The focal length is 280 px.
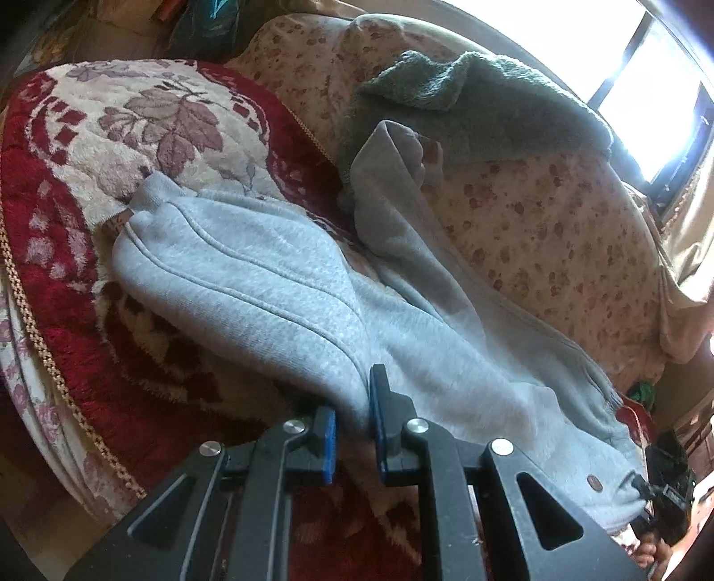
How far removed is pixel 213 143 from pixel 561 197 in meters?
0.643

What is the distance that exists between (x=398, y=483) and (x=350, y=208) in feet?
1.396

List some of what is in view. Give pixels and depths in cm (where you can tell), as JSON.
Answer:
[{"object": "grey sweatpants", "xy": [267, 286]}, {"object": "bright window", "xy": [625, 67]}, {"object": "cuff", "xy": [147, 197]}, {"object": "dark green towel", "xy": [469, 102], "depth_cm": 38.7}]

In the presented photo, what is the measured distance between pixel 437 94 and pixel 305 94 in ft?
0.853

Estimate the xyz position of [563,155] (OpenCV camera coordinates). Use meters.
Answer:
(0.456, -0.317, 0.408)

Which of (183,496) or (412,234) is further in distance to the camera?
(412,234)

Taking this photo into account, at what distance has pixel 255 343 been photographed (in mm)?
101

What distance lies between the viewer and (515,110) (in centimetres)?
38.0

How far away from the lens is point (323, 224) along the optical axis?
40.3 centimetres

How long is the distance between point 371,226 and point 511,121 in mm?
380

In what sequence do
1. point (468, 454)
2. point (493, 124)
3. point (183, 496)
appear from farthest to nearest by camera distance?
point (493, 124), point (468, 454), point (183, 496)

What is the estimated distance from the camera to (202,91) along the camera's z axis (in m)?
0.274

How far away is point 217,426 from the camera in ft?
0.446

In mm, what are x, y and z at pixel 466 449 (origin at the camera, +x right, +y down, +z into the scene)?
(33, 45, 69)

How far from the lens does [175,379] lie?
0.139 metres

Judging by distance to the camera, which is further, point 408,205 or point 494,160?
point 494,160

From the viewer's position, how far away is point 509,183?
451 mm

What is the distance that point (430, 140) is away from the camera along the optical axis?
395 millimetres
